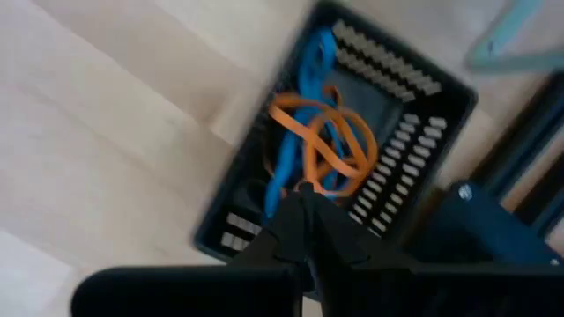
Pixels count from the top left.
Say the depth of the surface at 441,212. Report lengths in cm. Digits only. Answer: 20.8
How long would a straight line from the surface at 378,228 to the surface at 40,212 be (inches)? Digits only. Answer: 9.2
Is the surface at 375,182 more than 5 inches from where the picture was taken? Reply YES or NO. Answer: YES
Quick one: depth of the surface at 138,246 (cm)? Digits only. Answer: 21.0
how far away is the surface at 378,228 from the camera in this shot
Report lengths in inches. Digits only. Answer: 7.4
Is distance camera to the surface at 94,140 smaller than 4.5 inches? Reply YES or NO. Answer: NO
